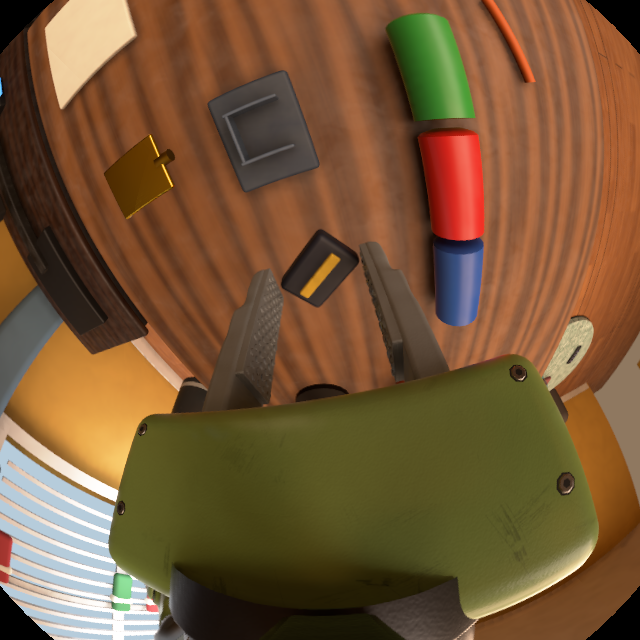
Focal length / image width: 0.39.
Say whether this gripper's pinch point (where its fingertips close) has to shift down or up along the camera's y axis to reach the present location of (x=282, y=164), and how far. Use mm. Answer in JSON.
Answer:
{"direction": "up", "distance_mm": 130}

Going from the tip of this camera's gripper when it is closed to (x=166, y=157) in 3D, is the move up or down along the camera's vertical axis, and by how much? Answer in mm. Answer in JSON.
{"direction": "up", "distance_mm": 74}

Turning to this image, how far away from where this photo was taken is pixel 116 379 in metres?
1.20

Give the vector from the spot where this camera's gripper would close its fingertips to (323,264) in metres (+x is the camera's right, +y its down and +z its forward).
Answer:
(0.003, 0.004, -0.016)

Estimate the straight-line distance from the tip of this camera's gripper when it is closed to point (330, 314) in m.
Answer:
0.24

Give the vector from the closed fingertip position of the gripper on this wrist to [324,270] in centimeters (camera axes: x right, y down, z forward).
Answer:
(0.3, 0.7, -1.4)

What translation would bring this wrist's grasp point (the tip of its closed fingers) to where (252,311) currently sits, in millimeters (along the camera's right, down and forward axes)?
(-28, 29, -38)

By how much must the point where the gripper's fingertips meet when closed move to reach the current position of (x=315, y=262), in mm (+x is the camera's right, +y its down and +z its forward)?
(-2, 2, -14)

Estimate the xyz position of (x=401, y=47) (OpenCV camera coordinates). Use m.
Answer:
(0.074, -0.248, 0.121)

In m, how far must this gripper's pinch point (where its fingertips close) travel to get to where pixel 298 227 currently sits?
0.17

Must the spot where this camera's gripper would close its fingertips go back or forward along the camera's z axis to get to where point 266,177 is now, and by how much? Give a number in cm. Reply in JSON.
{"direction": "forward", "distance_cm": 9.1}

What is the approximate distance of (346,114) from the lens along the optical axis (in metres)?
0.20

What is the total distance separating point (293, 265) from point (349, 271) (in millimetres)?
30

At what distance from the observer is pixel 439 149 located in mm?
180

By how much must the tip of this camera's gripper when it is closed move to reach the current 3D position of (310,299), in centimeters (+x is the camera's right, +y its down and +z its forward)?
(-0.5, 2.1, 0.1)

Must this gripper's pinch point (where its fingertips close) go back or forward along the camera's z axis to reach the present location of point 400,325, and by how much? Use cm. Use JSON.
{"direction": "back", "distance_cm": 6.8}

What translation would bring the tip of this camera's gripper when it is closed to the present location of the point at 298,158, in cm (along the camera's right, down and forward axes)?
(-2.1, -13.5, 7.9)

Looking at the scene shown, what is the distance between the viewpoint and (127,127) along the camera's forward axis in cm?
18.0

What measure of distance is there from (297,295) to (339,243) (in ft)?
0.12

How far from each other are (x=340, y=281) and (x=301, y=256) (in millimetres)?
26
